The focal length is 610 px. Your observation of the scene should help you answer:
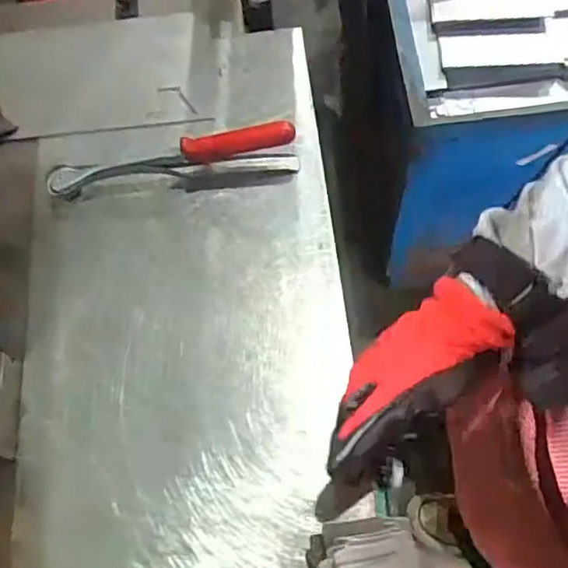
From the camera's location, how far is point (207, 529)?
43.0 centimetres

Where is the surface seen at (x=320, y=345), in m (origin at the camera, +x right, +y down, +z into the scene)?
(0.028, 0.048, 0.475)

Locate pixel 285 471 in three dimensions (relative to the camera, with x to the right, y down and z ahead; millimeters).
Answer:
(1, 137, 441)

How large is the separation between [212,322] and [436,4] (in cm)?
126.0

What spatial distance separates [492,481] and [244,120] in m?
0.388

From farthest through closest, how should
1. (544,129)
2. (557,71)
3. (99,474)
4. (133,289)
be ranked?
1. (557,71)
2. (544,129)
3. (133,289)
4. (99,474)

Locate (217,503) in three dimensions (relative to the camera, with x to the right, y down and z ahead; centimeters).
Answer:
(-4.8, 15.8, 43.6)

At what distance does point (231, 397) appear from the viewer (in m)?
0.465

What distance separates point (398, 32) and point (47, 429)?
0.814 meters

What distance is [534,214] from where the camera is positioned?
1.092 ft

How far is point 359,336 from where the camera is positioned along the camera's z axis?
1379mm

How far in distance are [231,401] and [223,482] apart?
2.33 inches

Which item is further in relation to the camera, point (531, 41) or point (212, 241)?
point (531, 41)

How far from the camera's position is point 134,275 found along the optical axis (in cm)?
50.1

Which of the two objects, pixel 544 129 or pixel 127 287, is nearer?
pixel 127 287

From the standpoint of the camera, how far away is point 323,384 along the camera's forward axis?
1.512ft

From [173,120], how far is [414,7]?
1.089 meters

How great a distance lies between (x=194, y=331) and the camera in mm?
485

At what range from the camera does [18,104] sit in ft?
1.883

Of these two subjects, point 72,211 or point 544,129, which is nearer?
point 72,211

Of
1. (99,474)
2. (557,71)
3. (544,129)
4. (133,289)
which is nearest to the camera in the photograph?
(99,474)

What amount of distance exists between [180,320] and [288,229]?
120 millimetres

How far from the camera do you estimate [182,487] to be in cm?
44.4
